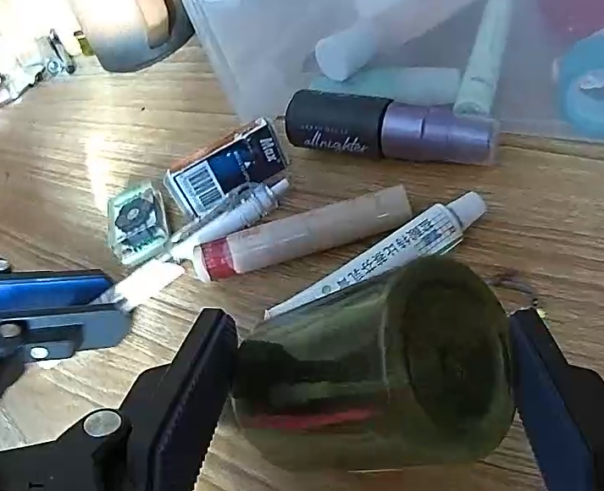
Say which is nearer to the lens: the small green square case at column 135, row 223 or the dark green bottle at column 375, row 374.
=> the dark green bottle
Determine the distance from the point at column 169, row 349 to the black-and-purple tube at column 394, row 129. Roughly is fine. Don't use digits.
=> twelve centimetres
What depth would a depth sensor at the camera report for the black-and-purple tube at column 394, row 129? Roughly is fine. Don't use digits.
=> twenty centimetres
Given the blue-orange box at column 225, row 167 and the cream tube at column 308, row 234, return the one closer to the camera.
=> the cream tube
between the point at column 224, row 304 and the point at column 540, row 29 which is further from camera
=> the point at column 224, row 304
How far from the dark green bottle at column 375, row 374 is the small green square case at column 135, row 223? Roughly is fine. Don't use digits.
=> sixteen centimetres
what is distance of the point at column 169, row 349 to the camera
Roughly is fine. Don't use digits.
=> nineteen centimetres
